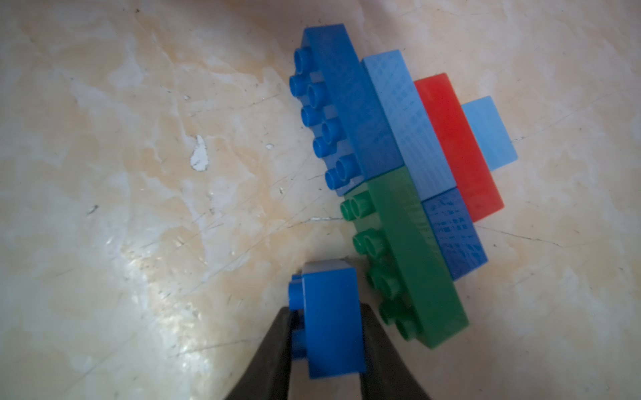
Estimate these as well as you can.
How wide does the green long brick located at (408, 272) measure? I need it in meters. Just the number.
Answer: 0.03
Camera distance of the green long brick located at (408, 272)? I need it in meters. Just the number.
Answer: 0.09
